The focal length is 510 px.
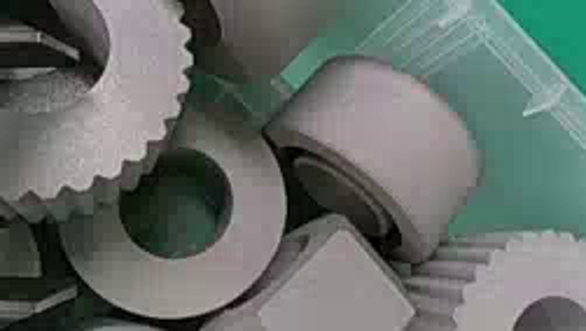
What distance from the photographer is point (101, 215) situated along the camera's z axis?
0.697 feet

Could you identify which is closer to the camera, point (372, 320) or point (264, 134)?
point (372, 320)

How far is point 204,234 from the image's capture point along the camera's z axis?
277 millimetres

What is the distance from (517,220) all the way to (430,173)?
7.2 centimetres

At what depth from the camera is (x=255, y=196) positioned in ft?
0.759

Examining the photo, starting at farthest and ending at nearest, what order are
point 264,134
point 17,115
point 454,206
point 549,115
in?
point 264,134 > point 454,206 > point 549,115 > point 17,115

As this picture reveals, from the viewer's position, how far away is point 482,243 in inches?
8.77

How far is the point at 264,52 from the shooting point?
0.615 feet

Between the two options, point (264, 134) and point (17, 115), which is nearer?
point (17, 115)

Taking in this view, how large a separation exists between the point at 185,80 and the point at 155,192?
0.116m

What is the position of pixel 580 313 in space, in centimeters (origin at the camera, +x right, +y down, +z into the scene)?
(12.6, 6.5, 21.9)

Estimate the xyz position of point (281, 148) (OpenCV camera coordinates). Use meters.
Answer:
(-0.006, -0.009, 0.257)

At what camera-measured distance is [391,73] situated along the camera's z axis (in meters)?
0.214

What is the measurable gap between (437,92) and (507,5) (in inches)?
8.52

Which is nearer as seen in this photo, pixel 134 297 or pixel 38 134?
pixel 38 134

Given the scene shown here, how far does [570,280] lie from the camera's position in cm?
21.4

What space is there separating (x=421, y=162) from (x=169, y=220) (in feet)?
0.461

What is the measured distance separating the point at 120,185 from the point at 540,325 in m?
0.207

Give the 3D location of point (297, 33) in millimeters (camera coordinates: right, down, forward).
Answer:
(2, -48, 185)

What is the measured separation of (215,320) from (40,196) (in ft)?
0.332

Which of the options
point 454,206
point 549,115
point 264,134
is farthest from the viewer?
point 264,134

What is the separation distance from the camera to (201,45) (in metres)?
0.204

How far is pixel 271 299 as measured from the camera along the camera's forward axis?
18.9 centimetres
